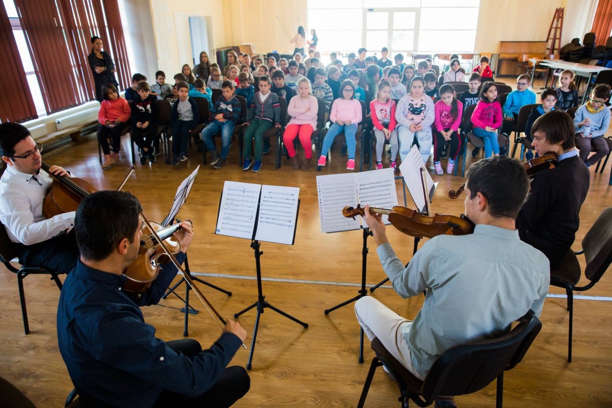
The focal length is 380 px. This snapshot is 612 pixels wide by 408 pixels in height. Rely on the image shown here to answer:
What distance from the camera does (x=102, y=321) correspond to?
41.3 inches

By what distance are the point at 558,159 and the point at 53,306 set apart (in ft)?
10.4

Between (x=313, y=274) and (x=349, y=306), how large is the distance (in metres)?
0.41

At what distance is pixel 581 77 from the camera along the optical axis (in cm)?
940

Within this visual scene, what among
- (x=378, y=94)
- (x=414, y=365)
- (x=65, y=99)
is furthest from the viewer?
(x=65, y=99)

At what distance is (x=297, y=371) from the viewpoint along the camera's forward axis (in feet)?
6.63

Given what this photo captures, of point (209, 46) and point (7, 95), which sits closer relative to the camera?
point (7, 95)

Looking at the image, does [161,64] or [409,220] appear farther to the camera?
[161,64]

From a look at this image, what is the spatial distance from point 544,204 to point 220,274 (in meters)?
2.10

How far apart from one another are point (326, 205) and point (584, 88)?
414 inches

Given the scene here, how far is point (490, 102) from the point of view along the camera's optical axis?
4453 mm

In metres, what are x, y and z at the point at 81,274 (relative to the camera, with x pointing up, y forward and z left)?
(-0.21, 1.14, 0.66)

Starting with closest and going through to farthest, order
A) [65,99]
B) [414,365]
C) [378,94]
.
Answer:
[414,365]
[378,94]
[65,99]

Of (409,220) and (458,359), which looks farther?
(409,220)

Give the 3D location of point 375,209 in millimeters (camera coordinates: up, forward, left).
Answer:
(-27, 1740, -315)

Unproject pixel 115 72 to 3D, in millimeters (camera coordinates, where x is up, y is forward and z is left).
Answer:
(2444, 7160, 3554)

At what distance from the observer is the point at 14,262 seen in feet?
9.79

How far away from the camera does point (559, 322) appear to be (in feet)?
7.59

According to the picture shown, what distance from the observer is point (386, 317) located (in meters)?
1.64

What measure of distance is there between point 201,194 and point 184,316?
1912 millimetres

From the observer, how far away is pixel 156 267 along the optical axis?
68.1 inches

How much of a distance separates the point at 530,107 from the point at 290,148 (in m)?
2.85

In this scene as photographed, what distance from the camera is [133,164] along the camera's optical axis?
484 centimetres
